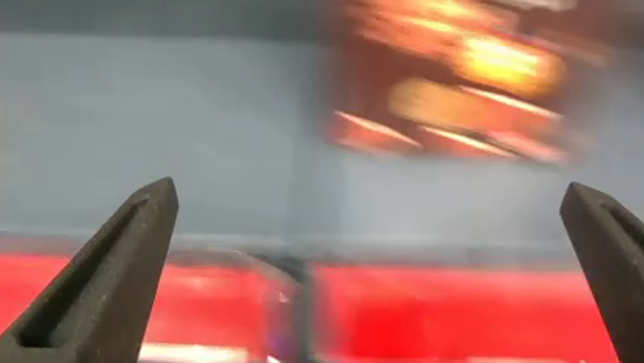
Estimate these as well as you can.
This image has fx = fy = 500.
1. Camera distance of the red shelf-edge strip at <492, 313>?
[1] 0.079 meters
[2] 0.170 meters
[2]
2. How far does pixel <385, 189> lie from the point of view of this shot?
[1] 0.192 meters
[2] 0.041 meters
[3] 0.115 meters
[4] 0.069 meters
[1]
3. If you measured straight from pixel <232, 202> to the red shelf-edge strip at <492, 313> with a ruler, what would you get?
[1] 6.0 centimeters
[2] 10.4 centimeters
[2]
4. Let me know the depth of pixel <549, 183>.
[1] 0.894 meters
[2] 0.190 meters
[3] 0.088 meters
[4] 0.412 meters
[2]
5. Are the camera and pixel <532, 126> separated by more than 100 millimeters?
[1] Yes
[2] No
[1]
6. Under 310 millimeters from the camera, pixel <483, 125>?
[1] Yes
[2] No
[1]
